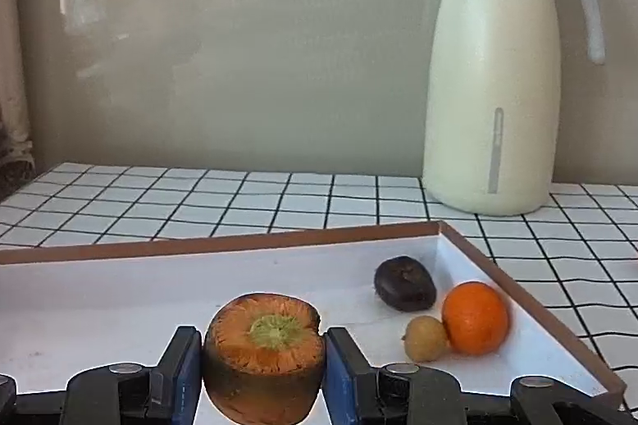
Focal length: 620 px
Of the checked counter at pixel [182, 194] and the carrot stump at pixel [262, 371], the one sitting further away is the checked counter.
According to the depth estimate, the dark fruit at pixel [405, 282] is 39.0 centimetres from the camera.
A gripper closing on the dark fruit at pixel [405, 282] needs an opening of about 4.1 centimetres.
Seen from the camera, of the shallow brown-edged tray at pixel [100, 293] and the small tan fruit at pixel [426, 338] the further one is the shallow brown-edged tray.
